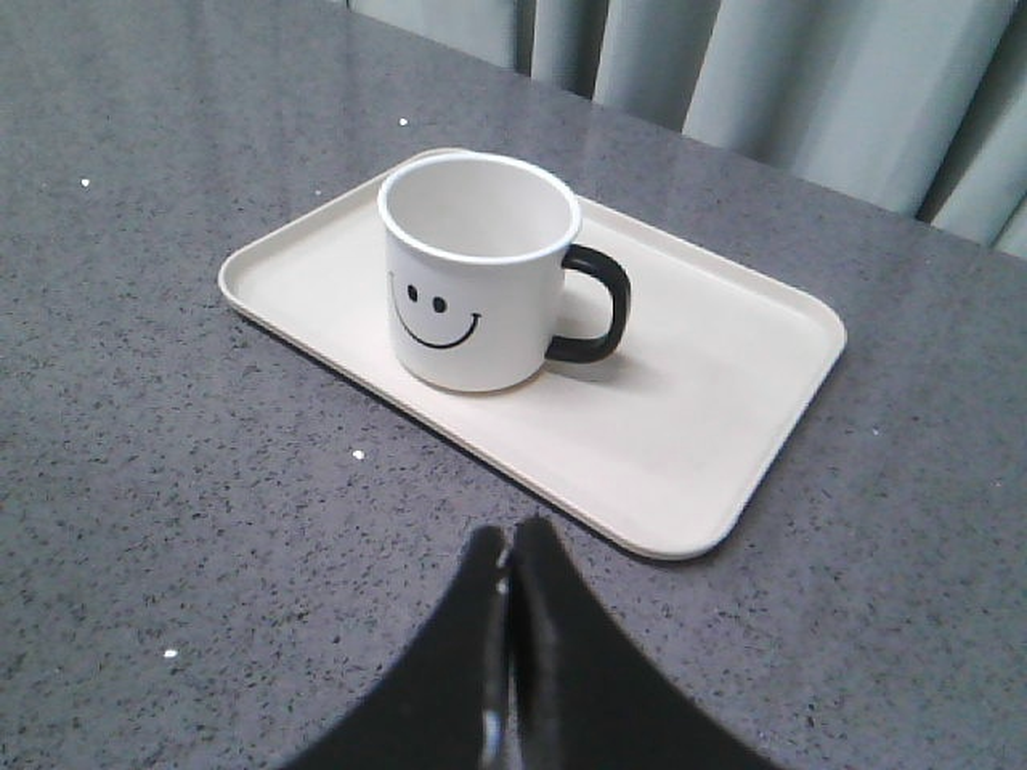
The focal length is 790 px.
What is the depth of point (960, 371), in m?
0.448
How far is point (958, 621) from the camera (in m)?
0.329
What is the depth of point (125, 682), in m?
0.282
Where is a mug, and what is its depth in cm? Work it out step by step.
Location: (483, 225)
Edges: (495, 154), (517, 382)
Span in pixels = sqrt((517 - 495)^2 + (382 - 154)^2) = 229 px
Physical span ≈ 11.5 cm
Distance from the camera = focal length * physical span / span in pixels = 790 * 11.5 / 229 = 39.7 cm
